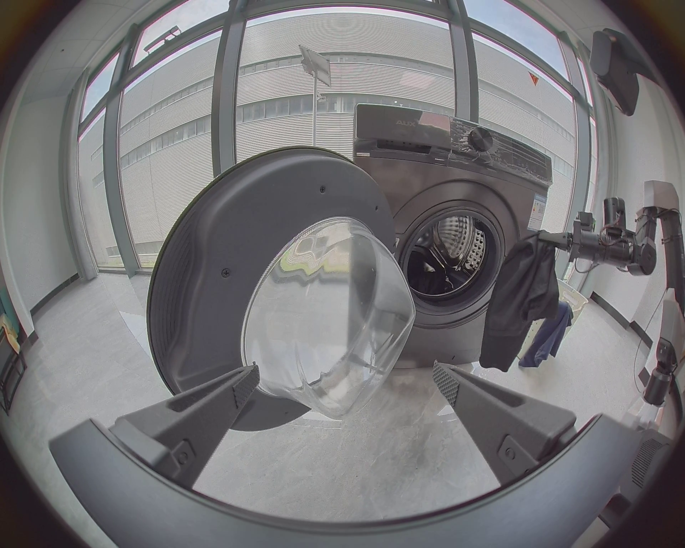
**In the actual world, the spot at pixel (432, 395) is how far from the spot at pixel (482, 371)? Measure in centimeters.**
Around 28.2 centimetres

**In the actual world, the spot at pixel (441, 260) is how far from the spot at pixel (368, 218)? Measure in centimeters.**
Around 62.8 centimetres

**In the actual world, the spot at pixel (402, 112) is how far from the spot at pixel (252, 295)? Measure in centimeters.**
Around 44.6 centimetres

**Estimate depth: the spot at pixel (368, 218). Measure in centimeters.**
Around 28.2 centimetres

**Between the spot at pixel (402, 112) and the spot at pixel (482, 371), which is nearer the lens?**
The spot at pixel (402, 112)

**Estimate the distance between the camera and the spot at pixel (365, 214). Measure in centimeters.**
Around 27.4 centimetres

**closer to camera: the spot at pixel (252, 295) or the spot at pixel (441, 260)?**
The spot at pixel (252, 295)

**Give the depth of the spot at pixel (432, 395) relative to the camera. Measure in centimeters.**
Around 56.5 centimetres

